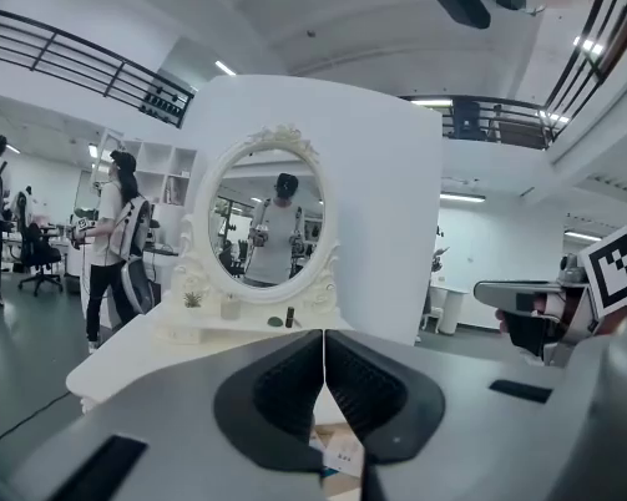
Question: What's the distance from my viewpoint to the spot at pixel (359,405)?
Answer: The z-distance from the camera to the spot at pixel (359,405) is 7.8 centimeters.

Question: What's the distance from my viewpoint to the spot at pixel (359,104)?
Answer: The z-distance from the camera to the spot at pixel (359,104) is 108.3 centimeters.

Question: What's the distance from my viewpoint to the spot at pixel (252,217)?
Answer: The z-distance from the camera to the spot at pixel (252,217) is 72.7 centimeters.

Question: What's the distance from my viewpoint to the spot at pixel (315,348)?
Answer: The z-distance from the camera to the spot at pixel (315,348) is 10.0 centimeters.

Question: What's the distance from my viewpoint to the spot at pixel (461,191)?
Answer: The z-distance from the camera to the spot at pixel (461,191) is 298.1 centimeters.

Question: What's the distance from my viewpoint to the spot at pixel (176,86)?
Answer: The z-distance from the camera to the spot at pixel (176,86) is 254.8 centimeters.

